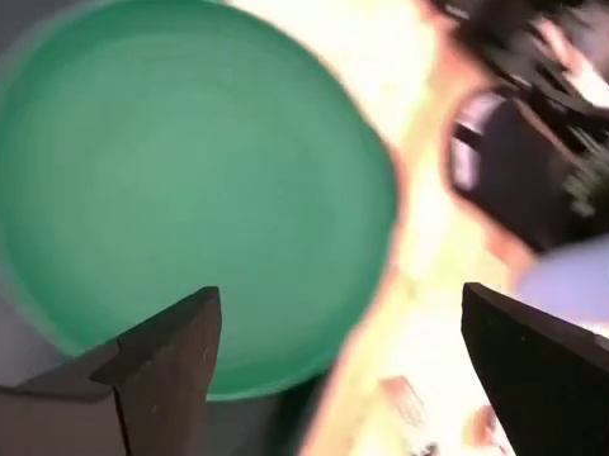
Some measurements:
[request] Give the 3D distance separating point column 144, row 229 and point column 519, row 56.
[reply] 465 mm
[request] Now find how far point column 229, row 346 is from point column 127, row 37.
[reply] 200 mm
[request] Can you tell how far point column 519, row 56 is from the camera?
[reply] 480 mm
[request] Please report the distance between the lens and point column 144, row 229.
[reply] 251 mm
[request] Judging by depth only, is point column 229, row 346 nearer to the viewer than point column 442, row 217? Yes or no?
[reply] yes
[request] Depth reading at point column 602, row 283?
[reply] 344 mm
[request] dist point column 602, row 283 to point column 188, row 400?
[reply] 379 mm
